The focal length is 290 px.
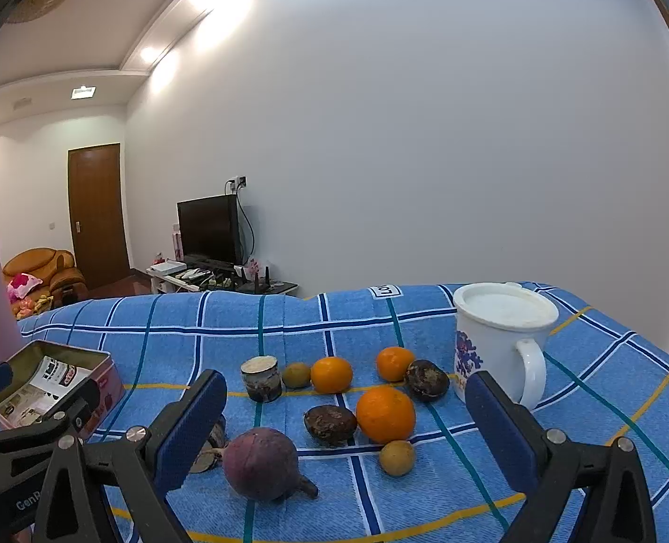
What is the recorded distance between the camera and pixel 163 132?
2381 millimetres

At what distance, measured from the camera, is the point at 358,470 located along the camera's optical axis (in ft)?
0.56

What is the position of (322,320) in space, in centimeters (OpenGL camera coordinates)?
(-1.4, -5.5, -32.4)

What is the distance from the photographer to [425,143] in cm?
108.1

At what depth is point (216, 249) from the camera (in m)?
1.85

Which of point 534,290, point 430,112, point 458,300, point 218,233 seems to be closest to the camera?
point 458,300

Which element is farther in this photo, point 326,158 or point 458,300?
point 326,158

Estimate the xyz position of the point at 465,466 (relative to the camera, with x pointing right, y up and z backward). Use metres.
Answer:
(0.094, -0.140, -0.158)

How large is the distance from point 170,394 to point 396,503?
9.34 inches

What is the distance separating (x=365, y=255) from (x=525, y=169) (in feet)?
2.70

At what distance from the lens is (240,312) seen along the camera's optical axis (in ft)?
1.09

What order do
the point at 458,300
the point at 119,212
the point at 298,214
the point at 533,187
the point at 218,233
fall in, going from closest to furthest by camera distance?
the point at 458,300, the point at 533,187, the point at 298,214, the point at 218,233, the point at 119,212

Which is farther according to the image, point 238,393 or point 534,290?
point 534,290

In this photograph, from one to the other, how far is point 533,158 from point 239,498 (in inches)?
47.86

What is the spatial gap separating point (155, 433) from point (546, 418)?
0.942 ft

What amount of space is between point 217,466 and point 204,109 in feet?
8.08

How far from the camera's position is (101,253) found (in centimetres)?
323.8

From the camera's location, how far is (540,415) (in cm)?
19.2

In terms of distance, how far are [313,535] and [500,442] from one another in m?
0.13

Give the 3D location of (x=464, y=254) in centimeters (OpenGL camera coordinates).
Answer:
(52.5, 7.4, -109.7)

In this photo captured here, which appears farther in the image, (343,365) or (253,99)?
(253,99)

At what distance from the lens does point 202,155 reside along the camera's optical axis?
200.5 cm

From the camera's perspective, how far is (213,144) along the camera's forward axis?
189.2 centimetres
